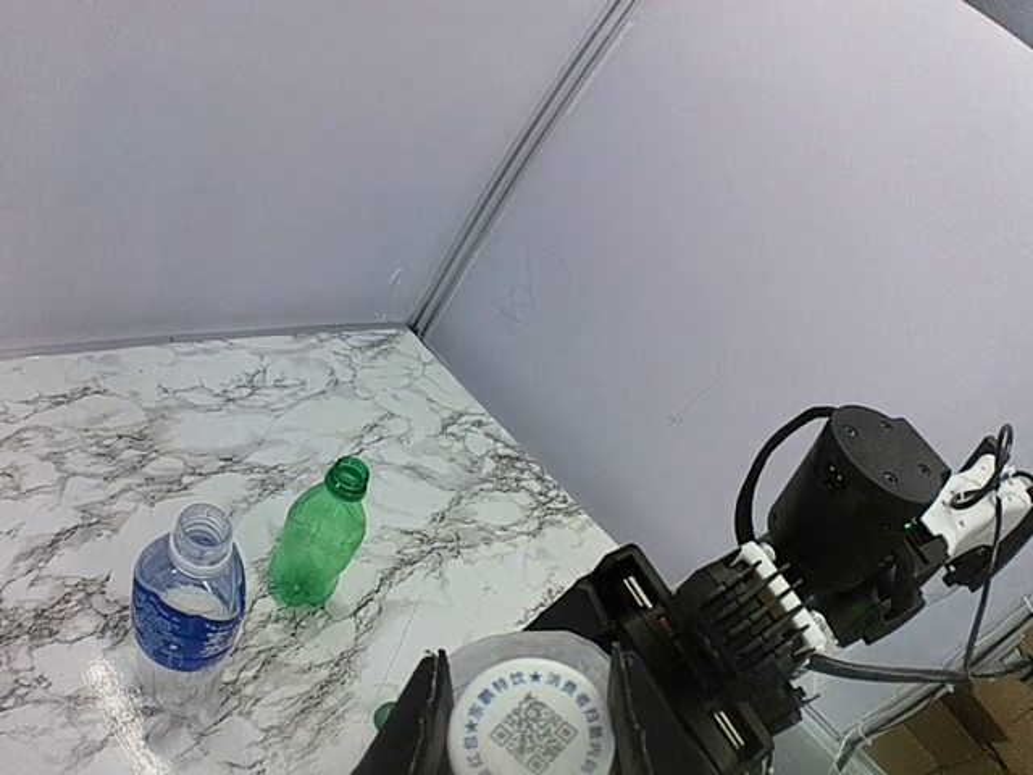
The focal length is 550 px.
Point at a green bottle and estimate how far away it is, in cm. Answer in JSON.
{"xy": [325, 528], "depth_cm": 36.9}
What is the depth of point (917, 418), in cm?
56.9
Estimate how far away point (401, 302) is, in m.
0.902
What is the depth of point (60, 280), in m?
0.415
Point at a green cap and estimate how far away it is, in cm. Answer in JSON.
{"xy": [346, 480], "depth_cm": 36.5}
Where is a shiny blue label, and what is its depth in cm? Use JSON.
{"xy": [181, 641], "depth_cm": 22.2}
